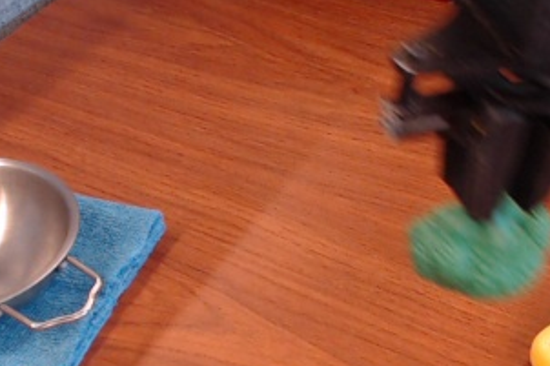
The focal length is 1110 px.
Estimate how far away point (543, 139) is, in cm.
37.6
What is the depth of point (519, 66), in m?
0.336
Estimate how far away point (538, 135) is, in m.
0.378
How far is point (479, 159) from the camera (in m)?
0.356
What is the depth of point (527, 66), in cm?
33.7
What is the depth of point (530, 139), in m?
0.383
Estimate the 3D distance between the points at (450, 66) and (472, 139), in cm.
3.2
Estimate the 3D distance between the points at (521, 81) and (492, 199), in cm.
4.1
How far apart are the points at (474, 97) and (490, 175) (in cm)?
3.0
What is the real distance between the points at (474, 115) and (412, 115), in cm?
2.2
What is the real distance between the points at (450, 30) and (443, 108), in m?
0.024
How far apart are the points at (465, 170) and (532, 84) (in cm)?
3.9
